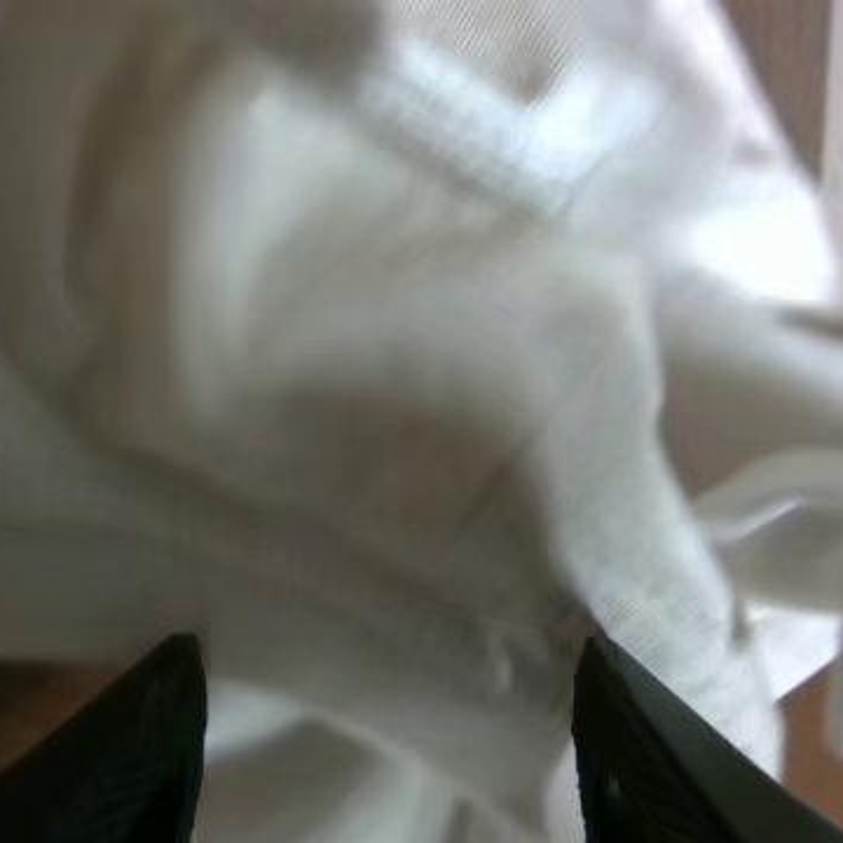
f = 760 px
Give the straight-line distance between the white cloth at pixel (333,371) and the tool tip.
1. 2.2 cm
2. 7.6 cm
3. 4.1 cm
3
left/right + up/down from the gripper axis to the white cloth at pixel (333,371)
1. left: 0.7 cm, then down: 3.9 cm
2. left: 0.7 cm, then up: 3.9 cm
2
